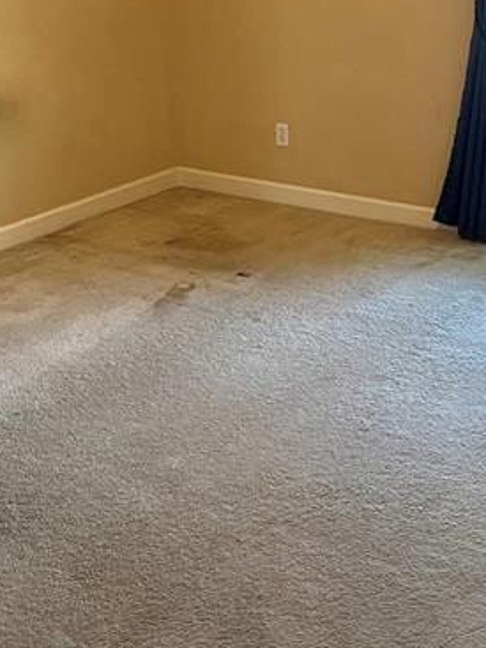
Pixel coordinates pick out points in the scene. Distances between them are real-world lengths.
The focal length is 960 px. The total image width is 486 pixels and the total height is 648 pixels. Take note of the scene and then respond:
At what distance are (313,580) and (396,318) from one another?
152cm

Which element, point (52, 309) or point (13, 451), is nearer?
point (13, 451)

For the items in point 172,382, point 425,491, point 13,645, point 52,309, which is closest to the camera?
point 13,645

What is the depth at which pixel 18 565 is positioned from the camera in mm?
2348

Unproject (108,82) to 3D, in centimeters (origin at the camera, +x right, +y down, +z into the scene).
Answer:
(-65, -118, 470)

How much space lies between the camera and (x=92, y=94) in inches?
182

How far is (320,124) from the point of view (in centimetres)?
470

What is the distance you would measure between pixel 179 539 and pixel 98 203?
270 centimetres

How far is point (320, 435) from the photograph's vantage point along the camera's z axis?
2.83 m

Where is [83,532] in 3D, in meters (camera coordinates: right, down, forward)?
(-0.39, 0.51, 2.45)

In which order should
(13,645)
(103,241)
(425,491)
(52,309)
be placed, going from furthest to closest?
1. (103,241)
2. (52,309)
3. (425,491)
4. (13,645)

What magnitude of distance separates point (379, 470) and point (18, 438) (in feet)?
3.42

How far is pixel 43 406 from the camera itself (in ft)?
9.99

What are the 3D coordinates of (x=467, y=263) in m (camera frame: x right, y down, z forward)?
(0.97, -0.26, 4.09)

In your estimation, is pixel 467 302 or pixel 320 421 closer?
pixel 320 421

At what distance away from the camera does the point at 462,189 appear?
428 cm

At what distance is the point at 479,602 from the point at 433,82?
277cm

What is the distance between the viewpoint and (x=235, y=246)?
4.36 m

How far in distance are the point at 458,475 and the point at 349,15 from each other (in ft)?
8.53

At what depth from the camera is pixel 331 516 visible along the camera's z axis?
2.46 metres

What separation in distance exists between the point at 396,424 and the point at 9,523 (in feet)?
3.65

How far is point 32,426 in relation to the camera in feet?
9.64

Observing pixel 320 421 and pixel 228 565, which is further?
pixel 320 421
